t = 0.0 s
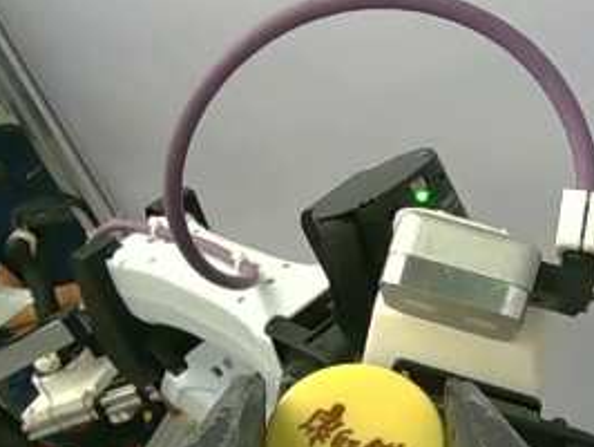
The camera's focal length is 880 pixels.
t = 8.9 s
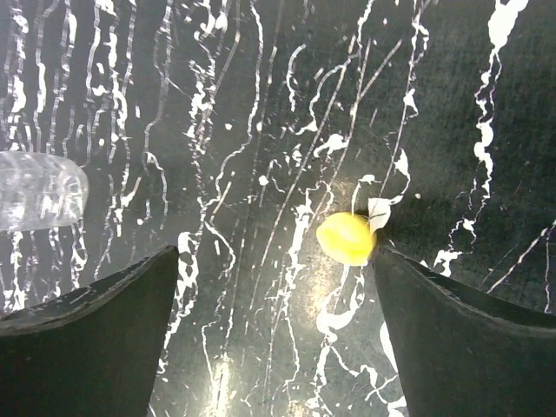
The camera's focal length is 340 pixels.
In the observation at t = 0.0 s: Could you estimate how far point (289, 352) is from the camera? About 42.5 cm
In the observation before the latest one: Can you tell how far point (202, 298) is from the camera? About 49.9 cm
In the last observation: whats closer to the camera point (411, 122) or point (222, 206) Point (411, 122)
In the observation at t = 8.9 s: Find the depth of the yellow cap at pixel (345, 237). About 18.5 cm
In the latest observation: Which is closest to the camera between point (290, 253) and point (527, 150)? Point (527, 150)
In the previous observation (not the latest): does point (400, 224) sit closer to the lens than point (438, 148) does Yes
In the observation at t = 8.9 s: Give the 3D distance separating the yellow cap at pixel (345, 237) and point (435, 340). About 9.7 cm
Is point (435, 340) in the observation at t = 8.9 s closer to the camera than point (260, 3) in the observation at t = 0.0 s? Yes
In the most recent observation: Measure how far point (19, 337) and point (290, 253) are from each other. About 17.3 cm
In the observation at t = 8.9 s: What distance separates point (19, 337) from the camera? About 5.9 cm
